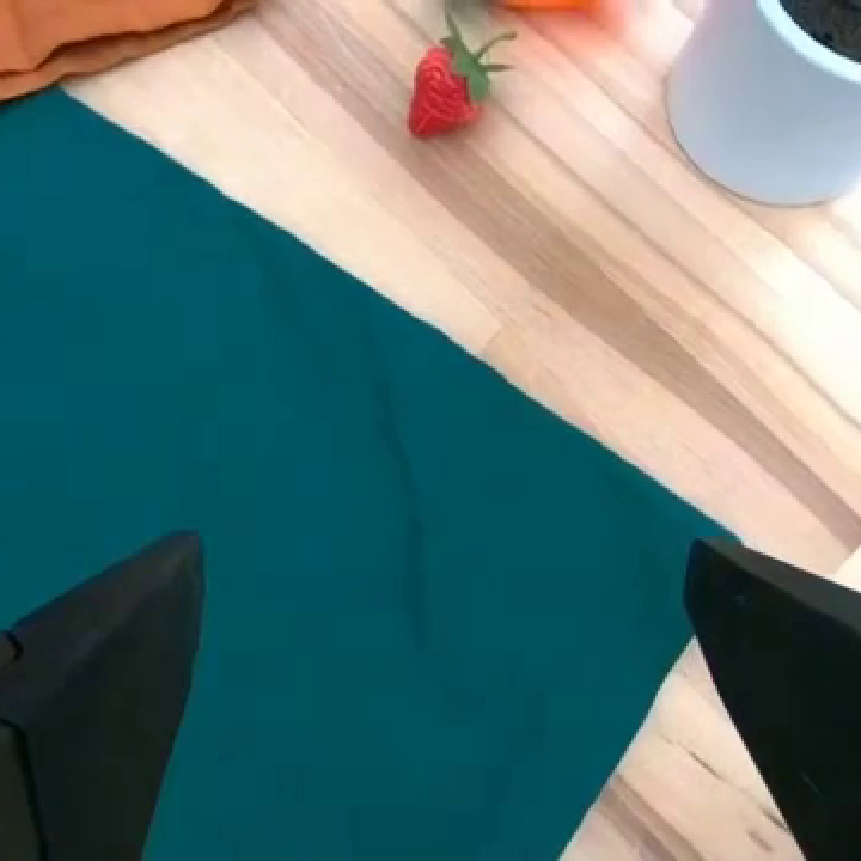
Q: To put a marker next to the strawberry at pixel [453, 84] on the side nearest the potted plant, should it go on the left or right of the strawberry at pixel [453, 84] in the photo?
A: Right.
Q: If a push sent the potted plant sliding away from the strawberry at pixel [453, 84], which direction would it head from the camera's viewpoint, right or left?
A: Right.
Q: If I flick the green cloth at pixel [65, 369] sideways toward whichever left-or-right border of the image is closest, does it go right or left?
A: Left.
